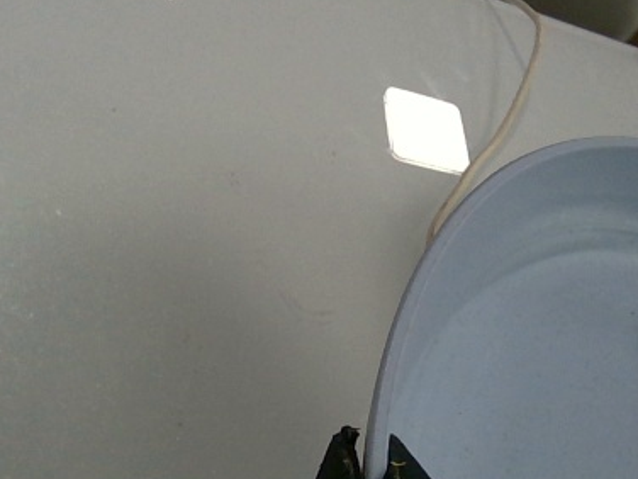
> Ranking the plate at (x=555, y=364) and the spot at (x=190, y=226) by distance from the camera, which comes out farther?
The spot at (x=190, y=226) is more distant.
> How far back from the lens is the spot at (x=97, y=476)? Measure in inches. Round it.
The depth is 12 in.
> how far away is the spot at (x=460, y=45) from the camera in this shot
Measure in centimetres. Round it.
The camera is 65 cm from the spot at (x=460, y=45).
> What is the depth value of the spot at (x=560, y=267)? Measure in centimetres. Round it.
16 cm.
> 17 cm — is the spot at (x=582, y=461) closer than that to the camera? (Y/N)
Y
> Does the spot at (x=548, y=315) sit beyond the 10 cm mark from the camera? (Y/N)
Y
